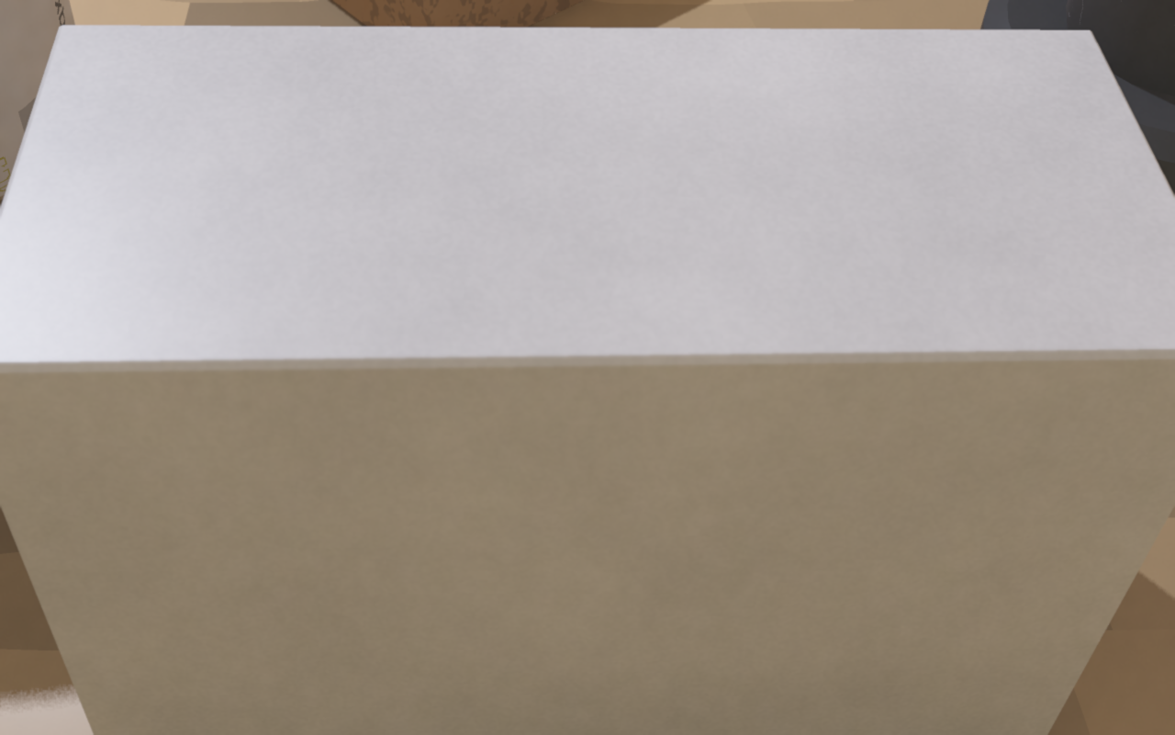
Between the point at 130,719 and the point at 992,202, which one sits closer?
the point at 992,202

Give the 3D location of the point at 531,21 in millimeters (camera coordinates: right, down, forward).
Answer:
(-13, -83, 353)

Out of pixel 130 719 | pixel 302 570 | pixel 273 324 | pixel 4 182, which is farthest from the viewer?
pixel 4 182

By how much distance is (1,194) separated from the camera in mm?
295

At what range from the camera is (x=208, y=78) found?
0.190 meters

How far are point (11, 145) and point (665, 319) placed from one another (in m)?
0.182

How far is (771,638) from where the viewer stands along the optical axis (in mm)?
202

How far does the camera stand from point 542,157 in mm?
182

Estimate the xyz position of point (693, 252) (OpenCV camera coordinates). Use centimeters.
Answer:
(1.2, -1.3, 17.1)

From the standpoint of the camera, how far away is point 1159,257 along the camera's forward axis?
174 mm

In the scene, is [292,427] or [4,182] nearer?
[292,427]

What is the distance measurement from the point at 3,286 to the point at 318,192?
0.037 metres

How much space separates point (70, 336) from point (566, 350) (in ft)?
0.175

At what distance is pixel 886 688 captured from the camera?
0.701 feet

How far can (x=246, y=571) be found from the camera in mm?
183

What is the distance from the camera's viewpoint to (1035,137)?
7.44 inches

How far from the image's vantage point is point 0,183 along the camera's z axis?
29.3cm

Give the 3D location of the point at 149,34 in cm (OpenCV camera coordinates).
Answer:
(-5.9, -4.4, 19.5)

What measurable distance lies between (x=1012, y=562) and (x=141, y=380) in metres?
0.112

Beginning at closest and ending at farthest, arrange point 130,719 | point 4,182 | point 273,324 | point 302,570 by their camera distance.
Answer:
point 273,324
point 302,570
point 130,719
point 4,182

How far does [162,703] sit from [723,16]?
226mm

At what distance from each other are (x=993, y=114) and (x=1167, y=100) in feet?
0.373

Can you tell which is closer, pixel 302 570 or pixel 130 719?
pixel 302 570
